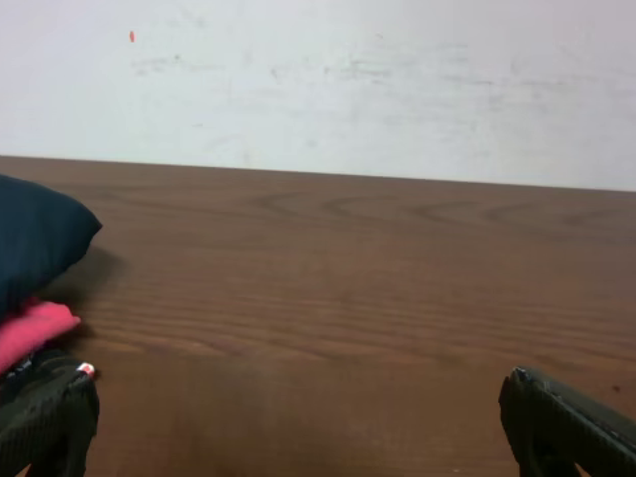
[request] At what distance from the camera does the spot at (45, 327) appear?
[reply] ~10.5 inches
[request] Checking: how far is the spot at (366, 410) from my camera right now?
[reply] ~11.3 inches
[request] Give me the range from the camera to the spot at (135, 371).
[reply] ~11.6 inches
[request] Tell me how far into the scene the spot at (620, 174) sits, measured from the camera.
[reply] ~25.0 inches
